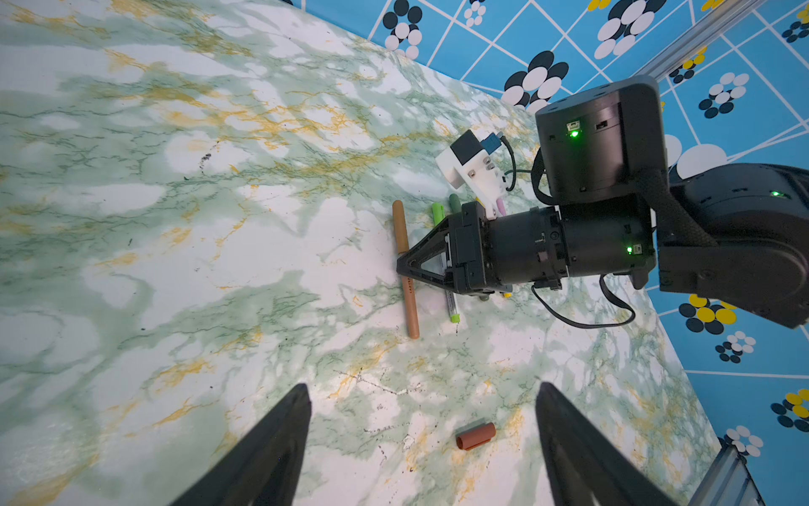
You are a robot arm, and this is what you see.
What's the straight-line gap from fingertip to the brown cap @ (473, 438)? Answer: Approximately 8.5 inches.
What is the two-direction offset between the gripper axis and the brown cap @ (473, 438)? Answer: 1.9 inches to the right, 7.4 inches down.
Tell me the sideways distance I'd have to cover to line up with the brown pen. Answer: 0.8 inches to the left.
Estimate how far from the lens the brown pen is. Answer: Approximately 12.2 inches.
